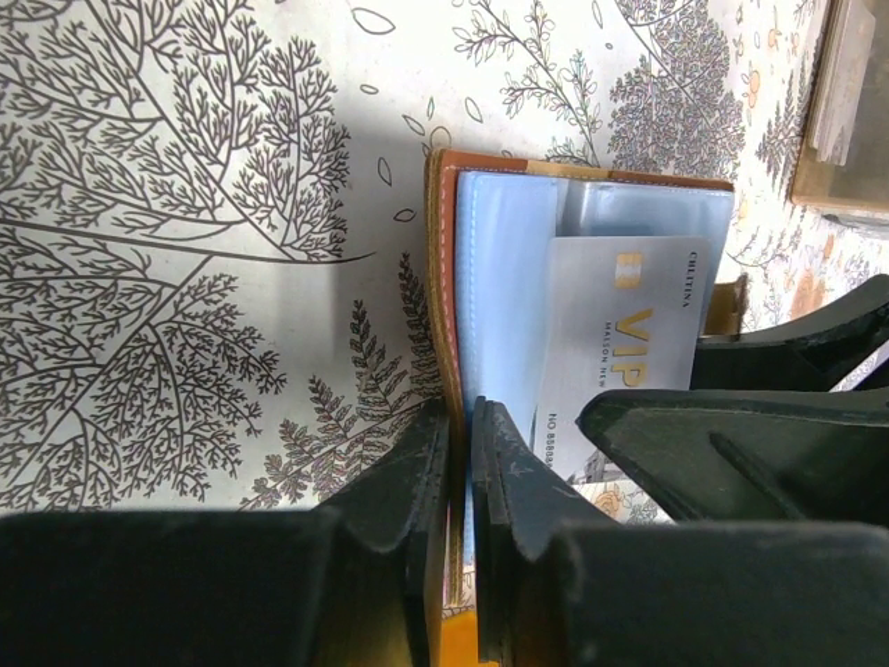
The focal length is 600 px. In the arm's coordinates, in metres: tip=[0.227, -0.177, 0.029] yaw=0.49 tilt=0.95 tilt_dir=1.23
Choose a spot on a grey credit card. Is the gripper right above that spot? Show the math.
Grey credit card: at (627, 278)
Going straight down, the gripper lands at: (407, 392)
Error right in the picture ≈ 0.061 m
Error up in the picture ≈ 0.027 m
Picture right, in the arm's axes = (cos(yaw), sin(yaw)) = (cos(0.49), sin(0.49)) = (0.882, 0.471)
Picture up, in the arm's axes = (-sin(yaw), cos(yaw)) = (-0.471, 0.882)
Move = error right · picture right + error up · picture up = 0.061 · (0.882, 0.471) + 0.027 · (-0.471, 0.882) = (0.041, 0.053) m
Goal = tip + move = (0.227, -0.177) + (0.041, 0.053) = (0.268, -0.124) m
Length of the move = √(0.041² + 0.053²) = 0.067 m
Lined up (within 0.02 m)? 0.067 ≥ 0.02, so no
